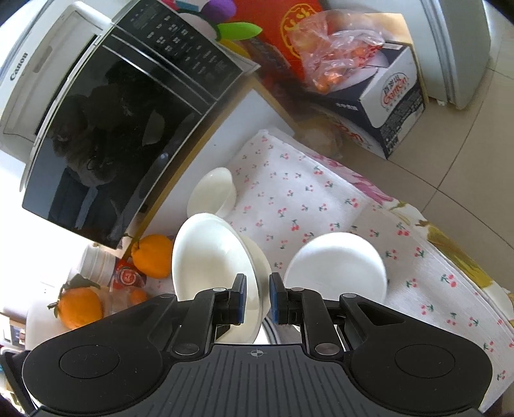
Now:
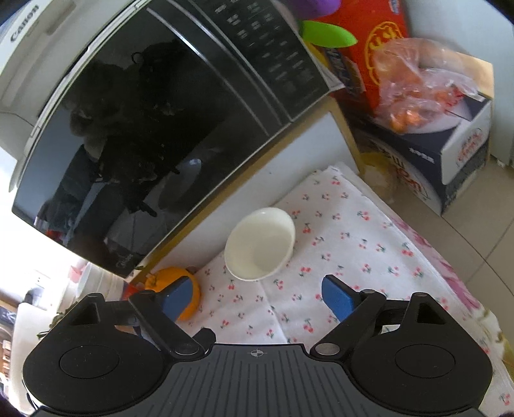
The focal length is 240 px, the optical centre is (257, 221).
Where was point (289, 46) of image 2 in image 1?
[204, 48]
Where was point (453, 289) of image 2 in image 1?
[360, 190]
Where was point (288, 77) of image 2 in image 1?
[207, 70]
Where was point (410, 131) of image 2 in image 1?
[332, 89]
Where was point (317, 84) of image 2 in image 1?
[231, 69]
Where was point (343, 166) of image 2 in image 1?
[274, 129]
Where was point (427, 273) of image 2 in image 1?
[336, 183]
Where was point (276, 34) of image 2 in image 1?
[192, 42]
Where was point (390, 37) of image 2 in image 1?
[304, 16]
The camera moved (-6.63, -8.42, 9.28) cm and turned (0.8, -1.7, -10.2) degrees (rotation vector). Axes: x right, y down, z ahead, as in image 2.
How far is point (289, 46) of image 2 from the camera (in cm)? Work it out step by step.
Same point in image 1: (204, 48)
Lens distortion: too large to triangulate
Estimated depth ≈ 22.8 cm
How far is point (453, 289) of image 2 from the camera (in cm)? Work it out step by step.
Same point in image 1: (360, 190)
Lens distortion: too large to triangulate
Estimated depth ≈ 18.5 cm
